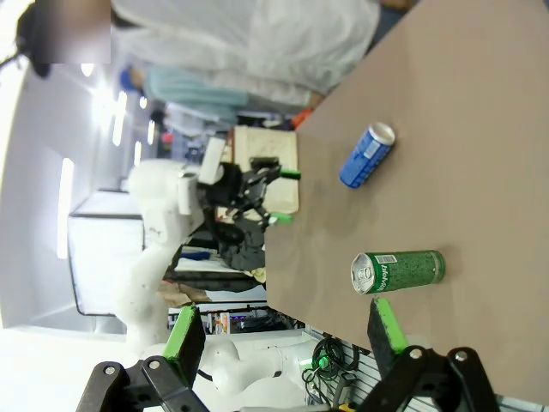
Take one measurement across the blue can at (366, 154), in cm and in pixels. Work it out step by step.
Actual span ≈ 4.8 cm
Endpoints: (355, 147), (378, 163)
Span in the image = sqrt((378 - 355)^2 + (163 - 147)^2) = 28 px
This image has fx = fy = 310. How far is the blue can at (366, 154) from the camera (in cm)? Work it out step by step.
Distance from the camera = focal length * actual span / span in the image = 310 * 4.8 / 28 = 53.1 cm
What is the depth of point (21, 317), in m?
1.579
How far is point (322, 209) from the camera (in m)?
0.769
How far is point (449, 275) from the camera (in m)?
0.380
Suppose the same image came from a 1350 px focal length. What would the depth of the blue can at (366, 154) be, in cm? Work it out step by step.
Distance from the camera = focal length * actual span / span in the image = 1350 * 4.8 / 28 = 231.4 cm
